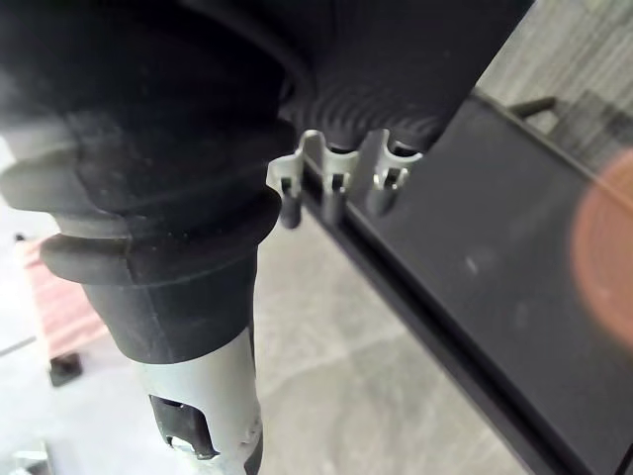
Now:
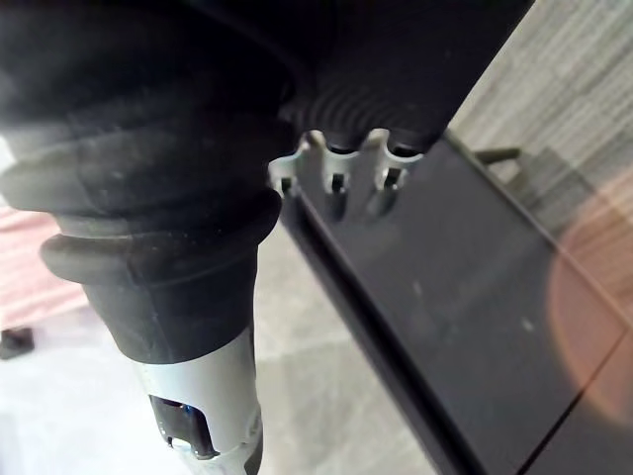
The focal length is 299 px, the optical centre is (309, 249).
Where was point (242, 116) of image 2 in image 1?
on the gripper
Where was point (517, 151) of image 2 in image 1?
[553, 100]
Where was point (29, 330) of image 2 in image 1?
[75, 355]
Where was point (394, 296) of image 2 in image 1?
[446, 278]
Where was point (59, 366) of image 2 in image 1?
[108, 388]
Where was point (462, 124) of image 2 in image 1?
[485, 81]
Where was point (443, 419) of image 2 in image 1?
[527, 411]
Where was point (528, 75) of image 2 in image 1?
[555, 14]
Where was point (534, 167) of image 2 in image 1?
[574, 114]
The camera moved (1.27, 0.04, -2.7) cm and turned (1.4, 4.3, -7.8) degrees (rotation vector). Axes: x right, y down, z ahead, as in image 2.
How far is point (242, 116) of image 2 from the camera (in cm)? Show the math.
Match in image 1: it moves with the camera, so can't triangulate
Depth ≈ 5.2 cm
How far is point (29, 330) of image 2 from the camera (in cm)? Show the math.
Match in image 1: (75, 355)
Lens distortion: small
With the camera's turn undone = (75, 355) rotated by (-1.4, -4.3, 7.8) degrees = (20, 334)
Shift in x = 20 - 29 = -9 px, too small to triangulate
Depth ≈ 59.6 cm
